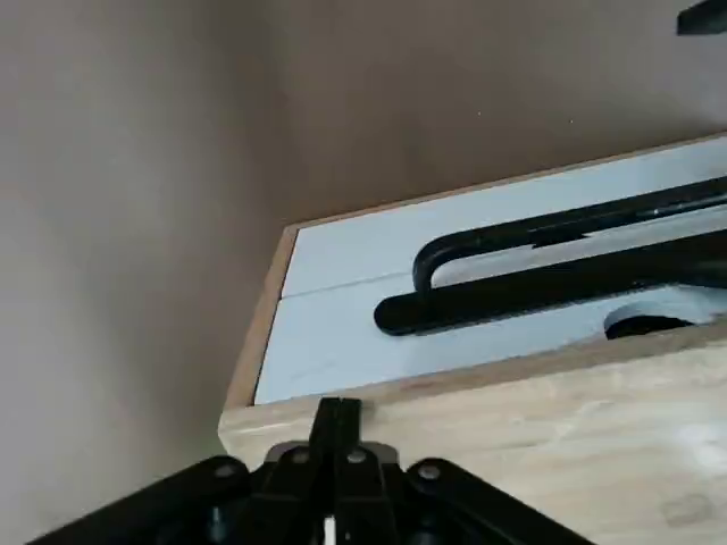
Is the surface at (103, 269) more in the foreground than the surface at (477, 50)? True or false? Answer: false
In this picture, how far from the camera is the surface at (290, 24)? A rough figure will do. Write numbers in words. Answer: twenty-eight centimetres
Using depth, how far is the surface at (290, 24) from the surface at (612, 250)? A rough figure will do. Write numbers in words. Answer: twenty-three centimetres
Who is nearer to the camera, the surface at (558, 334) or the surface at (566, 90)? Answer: the surface at (558, 334)
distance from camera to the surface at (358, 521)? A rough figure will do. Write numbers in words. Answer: eight centimetres
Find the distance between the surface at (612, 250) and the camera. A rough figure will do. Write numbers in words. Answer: twenty-one centimetres
